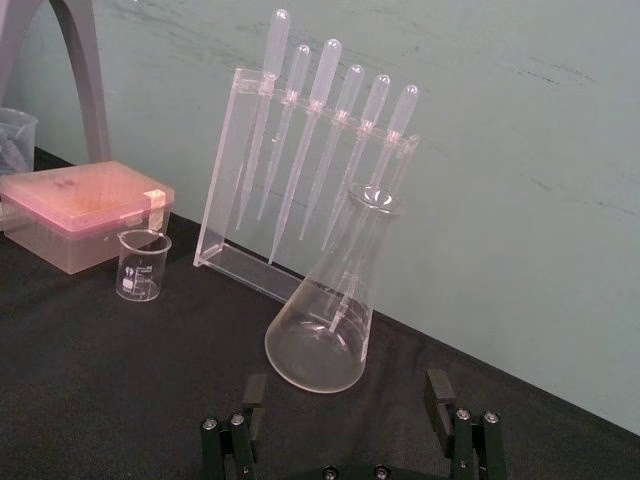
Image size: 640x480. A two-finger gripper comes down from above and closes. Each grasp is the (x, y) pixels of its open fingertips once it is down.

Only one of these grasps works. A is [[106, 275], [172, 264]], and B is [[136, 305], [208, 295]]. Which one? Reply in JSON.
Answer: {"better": "A", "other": "misses"}

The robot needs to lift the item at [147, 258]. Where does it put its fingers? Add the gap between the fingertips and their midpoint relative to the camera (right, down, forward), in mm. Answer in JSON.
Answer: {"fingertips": [[97, 275], [178, 263]], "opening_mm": 66, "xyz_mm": [-154, 19, 329]}

